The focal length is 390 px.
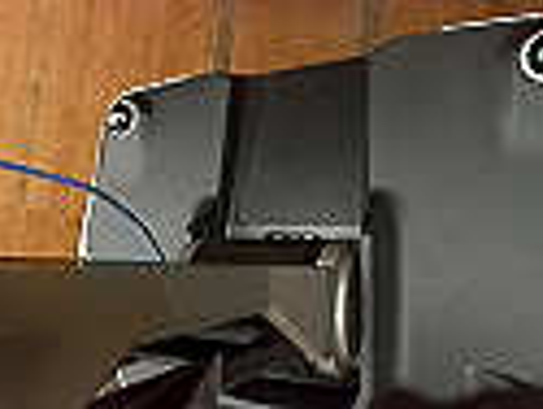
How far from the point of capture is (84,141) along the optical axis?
1032 mm

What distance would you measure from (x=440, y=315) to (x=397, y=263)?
60 mm

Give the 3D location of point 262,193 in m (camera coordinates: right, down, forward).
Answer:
(-0.011, -0.014, 0.505)

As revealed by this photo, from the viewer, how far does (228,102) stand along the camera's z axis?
1.706 ft

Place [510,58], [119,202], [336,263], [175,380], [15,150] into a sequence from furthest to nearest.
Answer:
[15,150], [119,202], [510,58], [336,263], [175,380]

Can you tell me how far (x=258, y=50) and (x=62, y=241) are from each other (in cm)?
72.2

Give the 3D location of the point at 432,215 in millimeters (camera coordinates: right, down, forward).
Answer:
(157, 11, 378)

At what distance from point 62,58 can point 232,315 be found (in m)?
1.127

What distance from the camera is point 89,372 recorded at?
0.149 m

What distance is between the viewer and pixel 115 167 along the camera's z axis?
22.92 inches

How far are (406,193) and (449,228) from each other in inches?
2.08

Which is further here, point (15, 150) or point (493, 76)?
point (15, 150)

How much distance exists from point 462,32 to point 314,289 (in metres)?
0.307

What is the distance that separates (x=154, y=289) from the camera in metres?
0.179

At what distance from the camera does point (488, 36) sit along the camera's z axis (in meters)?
0.389

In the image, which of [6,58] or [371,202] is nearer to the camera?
[371,202]

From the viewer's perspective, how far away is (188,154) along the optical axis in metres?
0.529

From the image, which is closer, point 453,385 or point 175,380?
point 175,380

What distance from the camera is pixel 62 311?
14.2 centimetres

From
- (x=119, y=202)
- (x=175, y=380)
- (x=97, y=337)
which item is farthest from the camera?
(x=119, y=202)

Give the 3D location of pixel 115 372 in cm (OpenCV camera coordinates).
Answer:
(-6.2, 6.7, 15.8)

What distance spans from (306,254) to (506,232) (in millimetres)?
188

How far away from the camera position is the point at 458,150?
1.251 ft
